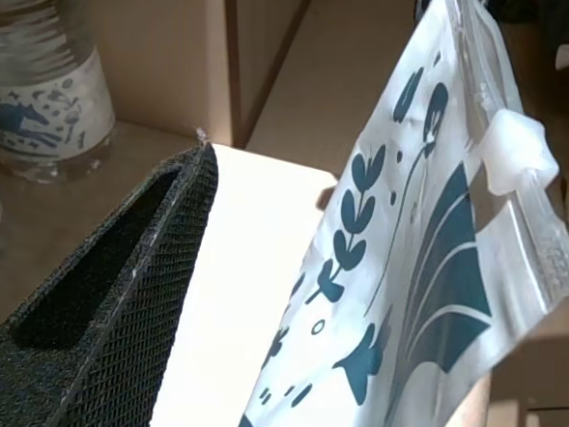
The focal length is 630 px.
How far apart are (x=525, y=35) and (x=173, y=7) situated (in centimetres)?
173.6

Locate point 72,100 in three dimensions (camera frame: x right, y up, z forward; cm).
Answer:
(-11.2, 6.2, 36.6)

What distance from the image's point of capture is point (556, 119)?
1.598m

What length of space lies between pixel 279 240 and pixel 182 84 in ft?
0.373

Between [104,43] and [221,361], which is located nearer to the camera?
[221,361]

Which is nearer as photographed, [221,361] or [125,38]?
[221,361]

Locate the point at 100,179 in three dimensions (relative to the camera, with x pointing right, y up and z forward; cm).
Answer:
(-10.9, 2.1, 41.2)

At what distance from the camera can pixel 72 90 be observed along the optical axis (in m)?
0.362

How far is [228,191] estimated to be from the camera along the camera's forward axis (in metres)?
0.405

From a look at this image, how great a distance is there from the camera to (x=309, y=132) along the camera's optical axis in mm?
1507

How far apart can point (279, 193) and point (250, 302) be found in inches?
3.17

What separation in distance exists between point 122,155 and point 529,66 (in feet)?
5.229

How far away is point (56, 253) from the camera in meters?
0.377

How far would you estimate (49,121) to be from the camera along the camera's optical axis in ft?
1.202

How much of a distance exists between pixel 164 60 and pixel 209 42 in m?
0.036

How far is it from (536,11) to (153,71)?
5.676 ft

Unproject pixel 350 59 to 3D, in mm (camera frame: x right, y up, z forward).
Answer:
(182, 417, 1687)

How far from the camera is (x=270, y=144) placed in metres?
1.474

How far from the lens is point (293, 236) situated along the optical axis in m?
0.386

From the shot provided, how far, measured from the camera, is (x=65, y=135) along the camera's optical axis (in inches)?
14.85
